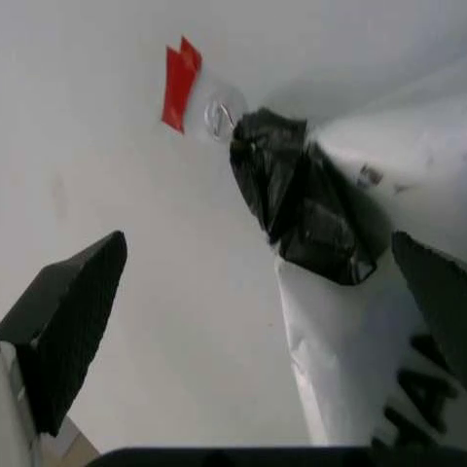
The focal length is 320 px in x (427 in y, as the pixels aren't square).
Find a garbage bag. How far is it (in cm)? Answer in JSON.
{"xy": [287, 179], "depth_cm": 20.4}
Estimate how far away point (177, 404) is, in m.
0.480
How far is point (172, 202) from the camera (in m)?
0.321
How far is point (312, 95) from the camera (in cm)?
21.0
